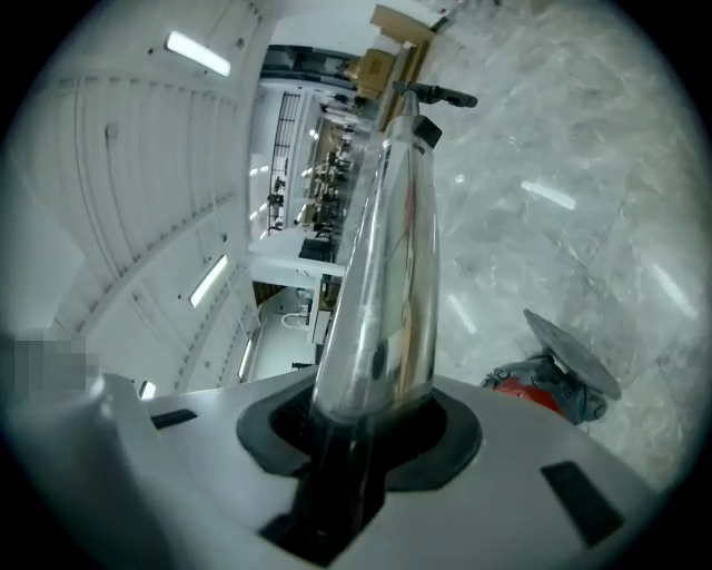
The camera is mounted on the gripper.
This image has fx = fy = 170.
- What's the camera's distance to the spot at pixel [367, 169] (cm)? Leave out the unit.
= 307.6
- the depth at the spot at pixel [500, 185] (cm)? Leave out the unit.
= 67.5
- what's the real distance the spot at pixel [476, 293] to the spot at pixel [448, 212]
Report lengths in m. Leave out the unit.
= 0.642
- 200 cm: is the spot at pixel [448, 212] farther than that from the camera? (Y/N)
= N.
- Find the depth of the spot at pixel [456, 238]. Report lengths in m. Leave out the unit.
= 1.012
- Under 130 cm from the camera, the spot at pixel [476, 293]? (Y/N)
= Y.
